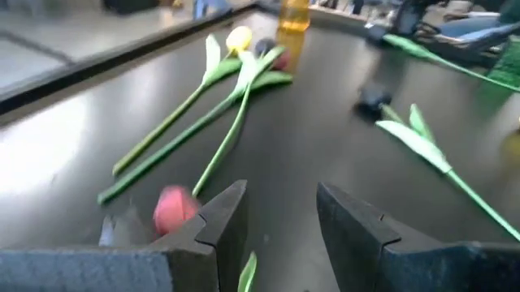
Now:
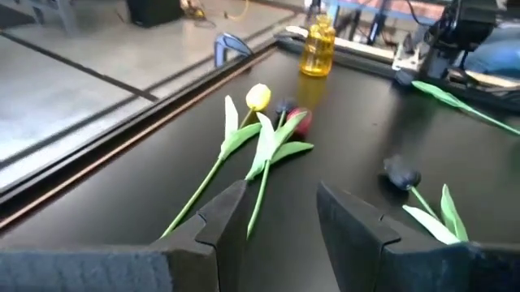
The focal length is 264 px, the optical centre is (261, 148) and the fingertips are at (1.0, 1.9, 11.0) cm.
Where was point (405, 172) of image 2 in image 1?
[378, 92]
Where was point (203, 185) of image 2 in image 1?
[185, 104]
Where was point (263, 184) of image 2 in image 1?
[243, 106]
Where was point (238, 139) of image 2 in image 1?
[220, 71]
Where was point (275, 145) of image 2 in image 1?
[256, 71]
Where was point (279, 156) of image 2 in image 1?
[259, 82]
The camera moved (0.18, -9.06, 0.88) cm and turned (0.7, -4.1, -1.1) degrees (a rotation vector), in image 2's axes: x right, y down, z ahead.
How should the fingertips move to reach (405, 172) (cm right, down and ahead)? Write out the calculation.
Match in image 1: (378, 92)
Lens distortion: small
With the camera's turn undone = (378, 92) rotated by (-0.7, 4.1, 1.1) degrees = (402, 96)
Parallax in y = 96 - 172 = -76 px
Pixels from centre = 96 - 148 = -52 px
Depth = (focal length · move down - pixels from centre · move ahead) / parallax = (264 · (-9.06) - (-52) · 0.88) / (-76) = (-2391.84 - (-45.76)) / (-76) = -2346.08 / (-76) = 30.9 cm
Right of the camera ≈ 17.1 cm
Down from the camera ≈ 2.8 cm
From the fingertips = (right, down, depth) - fingertips = (17.1, 2.8, 30.9) - (1.0, 1.9, 11.0) = (16.1, 0.9, 19.9) cm
Would the fingertips close on that exact spot? no
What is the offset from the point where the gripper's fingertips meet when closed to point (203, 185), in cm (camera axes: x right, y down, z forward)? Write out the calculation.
Match in image 1: (185, 104)
Lens distortion: small
With the camera's turn undone = (185, 104) rotated by (-0.7, 4.1, 1.1) degrees = (206, 107)
Parallax in y = 107 - 185 = -78 px
Pixels from centre = 107 - 148 = -41 px
Depth = (focal length · move down - pixels from centre · move ahead) / parallax = (264 · (-9.06) - (-41) · 0.88) / (-78) = (-2391.84 - (-36.08)) / (-78) = -2355.76 / (-78) = 30.2 cm
Right of the camera = (x - centre x) · depth / focal length = (203 - 261) · 30.2 / 264 = -6.6 cm
Down from the camera = (y - centre y) · depth / focal length = (185 - 148) · 30.2 / 264 = 4.2 cm
From the fingertips = (right, down, depth) - fingertips = (-6.6, 4.2, 30.2) - (1.0, 1.9, 11.0) = (-7.6, 2.3, 19.2) cm
Would the fingertips close on that exact spot? no
